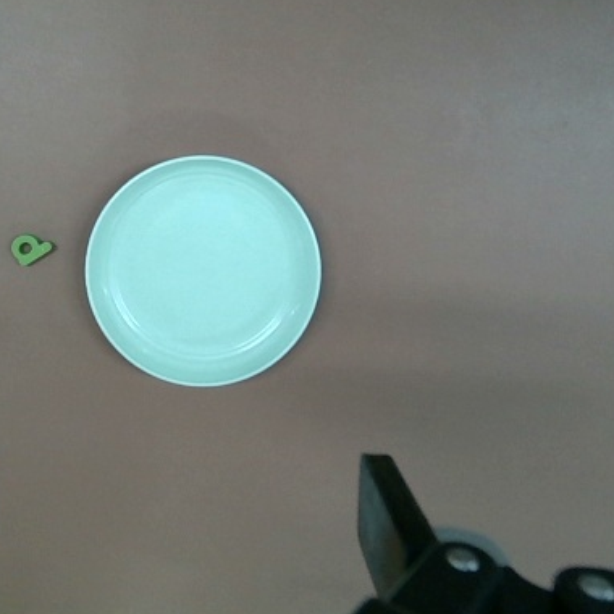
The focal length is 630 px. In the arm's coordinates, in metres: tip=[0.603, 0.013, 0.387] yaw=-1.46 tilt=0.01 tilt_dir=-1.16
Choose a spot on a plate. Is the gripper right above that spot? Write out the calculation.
Plate: at (202, 257)
Where the gripper would land: (201, 258)
Error right in the picture ≈ 0.001 m
Error up in the picture ≈ 0.001 m
Picture right, in the arm's axes = (cos(yaw), sin(yaw)) = (cos(-1.46), sin(-1.46)) = (0.111, -0.994)
Picture up, in the arm's axes = (-sin(yaw), cos(yaw)) = (0.994, 0.111)
Move = error right × picture right + error up × picture up = 0.001 × (0.111, -0.994) + 0.001 × (0.994, 0.111) = (0.001, -0.001) m
Target = tip + move = (0.603, 0.013) + (0.001, -0.001) = (0.604, 0.012) m
Distance to move = √(0.001² + (-0.001)²) = 0.001 m
Lined up (within 0.02 m)? 0.001 < 0.02, so yes
